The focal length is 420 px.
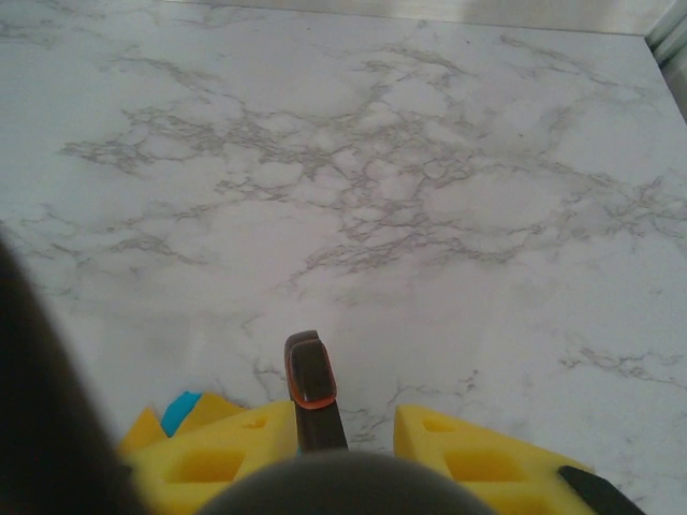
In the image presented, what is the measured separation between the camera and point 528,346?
0.296m

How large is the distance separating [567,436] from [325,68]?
344 millimetres

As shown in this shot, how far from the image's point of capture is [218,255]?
29.2 centimetres

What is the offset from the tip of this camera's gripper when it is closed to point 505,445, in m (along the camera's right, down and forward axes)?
(0.026, -0.005, -0.024)

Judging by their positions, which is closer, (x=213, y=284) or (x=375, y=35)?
(x=213, y=284)

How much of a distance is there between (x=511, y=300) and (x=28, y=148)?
0.369 meters

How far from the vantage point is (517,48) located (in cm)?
42.0

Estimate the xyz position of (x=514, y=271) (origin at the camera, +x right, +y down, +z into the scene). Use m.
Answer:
(0.129, 0.008, 0.318)

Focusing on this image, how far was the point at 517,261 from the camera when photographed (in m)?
0.322

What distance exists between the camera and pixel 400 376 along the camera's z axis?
276 mm

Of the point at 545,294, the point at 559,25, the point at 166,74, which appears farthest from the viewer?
the point at 559,25

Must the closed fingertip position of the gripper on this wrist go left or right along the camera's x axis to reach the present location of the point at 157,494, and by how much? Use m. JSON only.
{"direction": "left", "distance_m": 0.026}

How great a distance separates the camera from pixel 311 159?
13.15 inches

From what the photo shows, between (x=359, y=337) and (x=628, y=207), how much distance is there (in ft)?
0.865

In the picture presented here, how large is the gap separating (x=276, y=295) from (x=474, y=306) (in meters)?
0.141

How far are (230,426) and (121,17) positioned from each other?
416mm

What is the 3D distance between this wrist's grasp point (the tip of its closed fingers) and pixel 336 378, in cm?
18.1

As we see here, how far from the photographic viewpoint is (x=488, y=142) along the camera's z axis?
366mm

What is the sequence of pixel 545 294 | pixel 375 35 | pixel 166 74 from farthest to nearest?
pixel 375 35 > pixel 166 74 > pixel 545 294

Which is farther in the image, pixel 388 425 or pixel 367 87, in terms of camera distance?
pixel 367 87

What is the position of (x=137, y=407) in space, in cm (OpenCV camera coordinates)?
(-12.1, 8.6, 24.8)

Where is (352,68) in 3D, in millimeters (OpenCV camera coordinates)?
(9, -174, 379)

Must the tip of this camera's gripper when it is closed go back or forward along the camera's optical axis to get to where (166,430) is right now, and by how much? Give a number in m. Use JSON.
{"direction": "forward", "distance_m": 0.151}

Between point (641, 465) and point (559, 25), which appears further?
point (559, 25)

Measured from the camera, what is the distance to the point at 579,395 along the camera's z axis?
0.940 ft

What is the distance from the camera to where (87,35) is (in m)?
0.353

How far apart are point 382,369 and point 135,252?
183 mm
